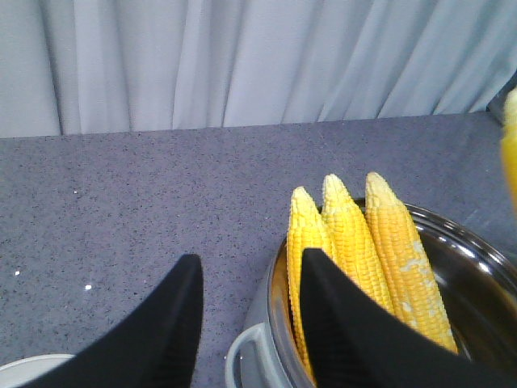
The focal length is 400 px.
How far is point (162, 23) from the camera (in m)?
0.524
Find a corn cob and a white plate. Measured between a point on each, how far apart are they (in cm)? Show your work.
Corn cob: pixel (418, 306), depth ≈ 33.2 cm
White plate: pixel (18, 372), depth ≈ 32.8 cm
Offset in the image plane ≈ 33.1 cm
Depth offset = 33.2 − 32.8 = 0.4 cm
Total distance = √(offset in the image plane² + depth offset²) = √(33.1² + 0.4²) = 33.1 cm
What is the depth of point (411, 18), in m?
0.638
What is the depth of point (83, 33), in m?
0.492
